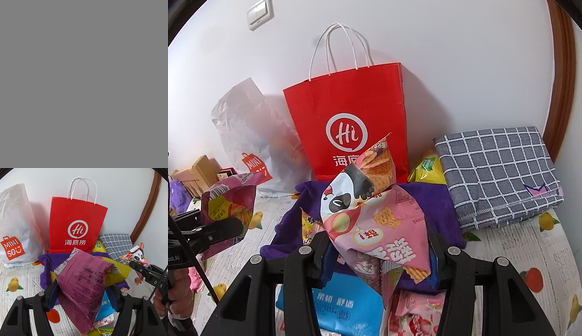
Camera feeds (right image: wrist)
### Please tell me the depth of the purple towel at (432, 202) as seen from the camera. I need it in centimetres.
The depth is 32.4 centimetres.

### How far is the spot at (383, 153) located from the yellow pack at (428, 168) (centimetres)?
Roughly 29.4 centimetres.

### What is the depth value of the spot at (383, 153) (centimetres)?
Somewhere near 9.4 centimetres.

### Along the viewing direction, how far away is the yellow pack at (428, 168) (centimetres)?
The depth is 36.6 centimetres.

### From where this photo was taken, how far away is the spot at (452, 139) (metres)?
Depth: 0.370 metres.

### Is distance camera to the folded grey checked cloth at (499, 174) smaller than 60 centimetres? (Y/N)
Y

